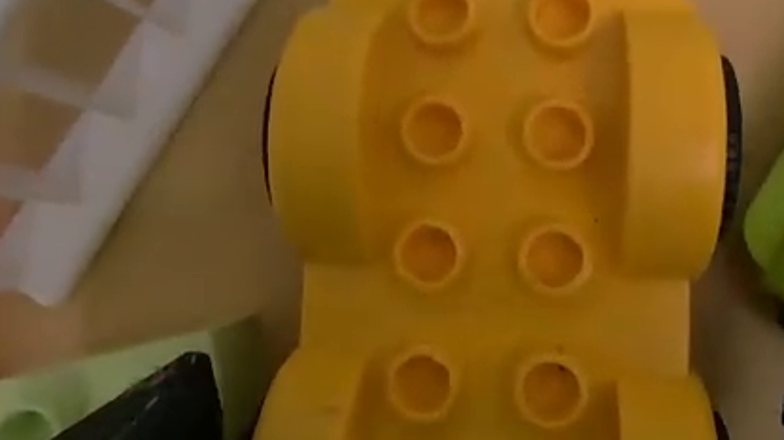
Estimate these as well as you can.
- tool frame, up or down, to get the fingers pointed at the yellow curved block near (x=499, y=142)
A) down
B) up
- B
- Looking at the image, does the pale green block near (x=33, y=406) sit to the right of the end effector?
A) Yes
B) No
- B
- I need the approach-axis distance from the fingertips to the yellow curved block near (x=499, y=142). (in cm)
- 1.5 centimetres
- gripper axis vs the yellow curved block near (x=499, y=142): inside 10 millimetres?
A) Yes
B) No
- B
